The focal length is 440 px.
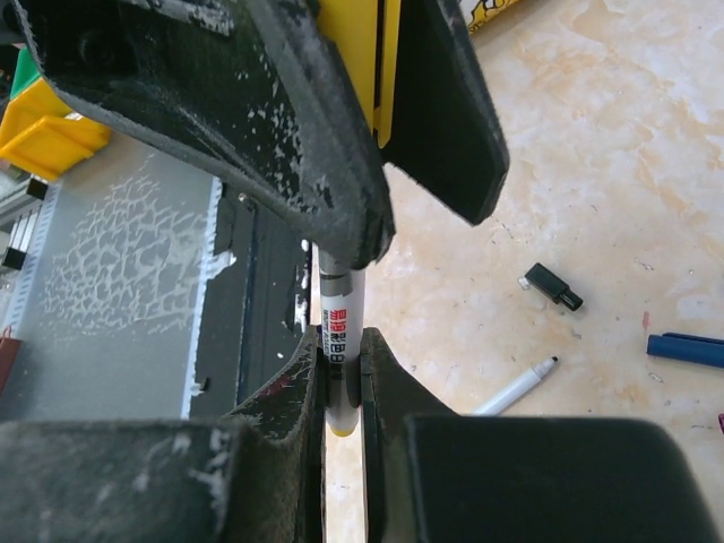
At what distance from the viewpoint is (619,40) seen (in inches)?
11.77

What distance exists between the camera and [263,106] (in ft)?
0.20

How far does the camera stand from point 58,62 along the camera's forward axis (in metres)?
0.09

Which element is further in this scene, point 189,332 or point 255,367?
point 189,332

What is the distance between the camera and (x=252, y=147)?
0.07 meters

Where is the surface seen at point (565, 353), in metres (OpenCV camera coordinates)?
(0.115, 0.044, 0.251)

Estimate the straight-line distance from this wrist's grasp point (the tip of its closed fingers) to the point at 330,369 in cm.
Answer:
4.5

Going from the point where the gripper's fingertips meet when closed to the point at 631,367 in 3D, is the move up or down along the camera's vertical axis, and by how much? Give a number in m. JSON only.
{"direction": "down", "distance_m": 0.028}

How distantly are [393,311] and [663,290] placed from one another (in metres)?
0.16

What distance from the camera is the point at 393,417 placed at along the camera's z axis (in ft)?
0.25

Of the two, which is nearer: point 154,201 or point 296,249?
point 296,249

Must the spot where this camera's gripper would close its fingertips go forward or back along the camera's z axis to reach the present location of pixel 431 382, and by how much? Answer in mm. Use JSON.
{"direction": "forward", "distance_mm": 135}

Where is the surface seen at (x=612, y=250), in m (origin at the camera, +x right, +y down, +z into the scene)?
(0.146, -0.014, 0.256)

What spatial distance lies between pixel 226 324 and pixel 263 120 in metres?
0.35

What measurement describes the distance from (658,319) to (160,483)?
266 millimetres

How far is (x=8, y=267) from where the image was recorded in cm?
63.1

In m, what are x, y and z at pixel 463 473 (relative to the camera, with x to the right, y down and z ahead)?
(0.007, 0.014, 0.032)

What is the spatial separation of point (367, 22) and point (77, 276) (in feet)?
1.96

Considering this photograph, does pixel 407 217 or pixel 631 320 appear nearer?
pixel 631 320

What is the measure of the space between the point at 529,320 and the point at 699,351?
8.3 cm

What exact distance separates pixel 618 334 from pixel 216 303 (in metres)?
0.32

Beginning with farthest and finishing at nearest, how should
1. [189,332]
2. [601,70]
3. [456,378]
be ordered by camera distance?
[189,332] > [601,70] > [456,378]

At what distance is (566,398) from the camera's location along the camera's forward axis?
0.795 ft

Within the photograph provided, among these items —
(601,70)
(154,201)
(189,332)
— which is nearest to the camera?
(601,70)

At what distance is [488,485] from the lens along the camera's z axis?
0.03 metres

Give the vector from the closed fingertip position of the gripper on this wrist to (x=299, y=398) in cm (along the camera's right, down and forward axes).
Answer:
(-0.9, 0.4, -6.2)

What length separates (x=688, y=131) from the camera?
0.844 ft
